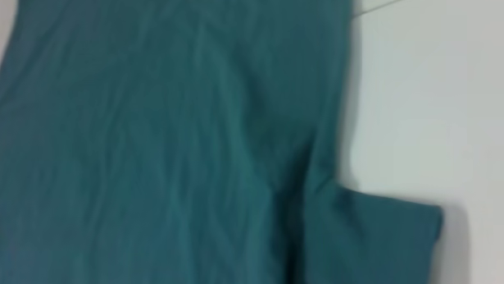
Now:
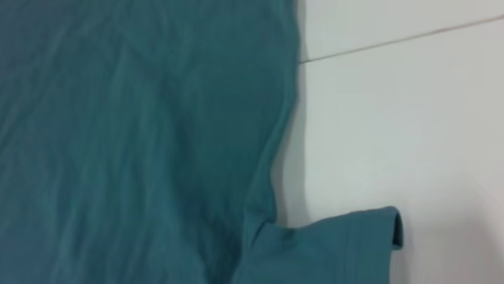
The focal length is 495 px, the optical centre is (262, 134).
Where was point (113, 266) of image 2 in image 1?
[213, 205]
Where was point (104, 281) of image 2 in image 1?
[207, 218]
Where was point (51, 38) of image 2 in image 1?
[140, 24]
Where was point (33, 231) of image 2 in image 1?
[148, 184]
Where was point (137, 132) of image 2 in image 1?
[219, 96]
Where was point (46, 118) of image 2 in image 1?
[145, 93]
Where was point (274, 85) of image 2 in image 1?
[333, 40]
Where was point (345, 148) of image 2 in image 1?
[399, 88]
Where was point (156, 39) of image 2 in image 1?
[227, 13]
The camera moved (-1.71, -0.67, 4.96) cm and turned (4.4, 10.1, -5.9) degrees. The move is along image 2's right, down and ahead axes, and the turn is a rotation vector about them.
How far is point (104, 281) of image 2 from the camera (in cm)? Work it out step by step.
Match in image 1: (207, 218)
Lens distortion: small
Corrected for the turn = (207, 218) rotated by (-4.4, -10.1, 5.9) degrees = (103, 251)
Shift in y = 251 - 281 = -30 px
Pixels from centre = 251 - 134 = 117 px
Depth = (focal length * move down - pixels from centre * move ahead) / shift = (495 * (-0.67) - 117 * 4.96) / (-30) = (-331.65 - 580.32) / (-30) = -911.97 / (-30) = 30.4 cm
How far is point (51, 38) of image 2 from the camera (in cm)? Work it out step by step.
Match in image 1: (140, 24)
Lens distortion: small
Corrected for the turn = (140, 24) rotated by (-4.4, -10.1, 5.9) degrees = (56, 41)
Shift in x = 56 - 51 = 5 px, too small to triangulate
Depth: about 48.0 cm
